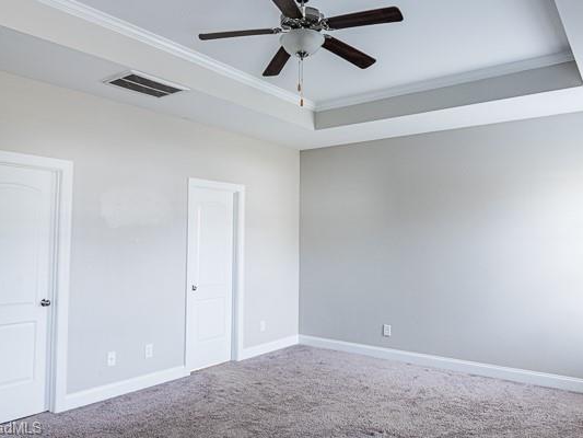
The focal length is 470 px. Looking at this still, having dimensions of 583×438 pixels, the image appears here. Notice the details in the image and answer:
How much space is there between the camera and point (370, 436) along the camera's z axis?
331 cm

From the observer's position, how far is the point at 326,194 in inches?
241

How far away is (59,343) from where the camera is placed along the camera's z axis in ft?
12.1

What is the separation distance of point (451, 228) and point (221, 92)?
281 cm

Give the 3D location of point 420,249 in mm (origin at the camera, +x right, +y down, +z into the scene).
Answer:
(1450, 338, 5295)

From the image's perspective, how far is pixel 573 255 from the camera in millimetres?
4421

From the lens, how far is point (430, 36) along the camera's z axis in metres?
3.47

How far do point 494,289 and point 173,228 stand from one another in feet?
10.8

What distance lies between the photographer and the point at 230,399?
4062 mm

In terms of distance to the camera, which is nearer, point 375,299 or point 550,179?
point 550,179

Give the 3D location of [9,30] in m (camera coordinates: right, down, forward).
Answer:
(-1.66, -1.11, 2.77)

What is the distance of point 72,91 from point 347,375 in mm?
3650

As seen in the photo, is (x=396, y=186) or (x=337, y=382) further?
(x=396, y=186)

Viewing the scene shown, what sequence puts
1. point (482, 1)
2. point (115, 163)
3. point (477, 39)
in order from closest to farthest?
1. point (482, 1)
2. point (477, 39)
3. point (115, 163)

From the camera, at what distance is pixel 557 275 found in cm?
449

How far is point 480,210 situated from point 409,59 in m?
1.89

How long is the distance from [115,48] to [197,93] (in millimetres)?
818

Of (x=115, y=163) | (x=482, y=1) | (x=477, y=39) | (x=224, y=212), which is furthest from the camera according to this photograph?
(x=224, y=212)

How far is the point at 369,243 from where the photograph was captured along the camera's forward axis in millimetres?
5704

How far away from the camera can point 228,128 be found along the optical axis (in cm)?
514

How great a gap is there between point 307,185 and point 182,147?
2.05 meters

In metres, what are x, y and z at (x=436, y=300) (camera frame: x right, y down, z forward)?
(1.59, 0.89, 5.16)
